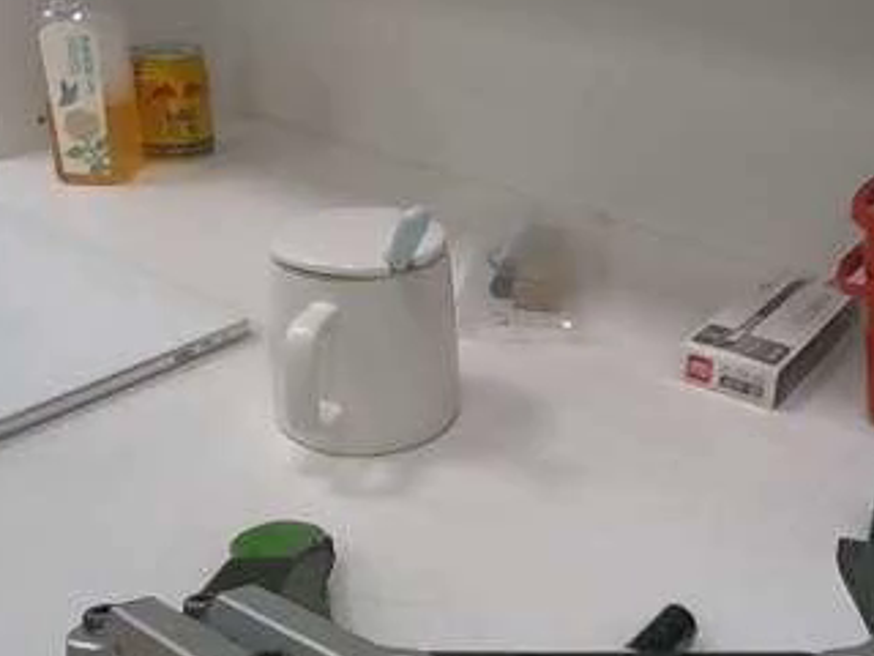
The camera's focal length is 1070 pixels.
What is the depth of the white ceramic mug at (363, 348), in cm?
50.6
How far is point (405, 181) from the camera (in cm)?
86.4
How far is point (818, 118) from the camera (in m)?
0.67
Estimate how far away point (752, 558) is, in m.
0.44
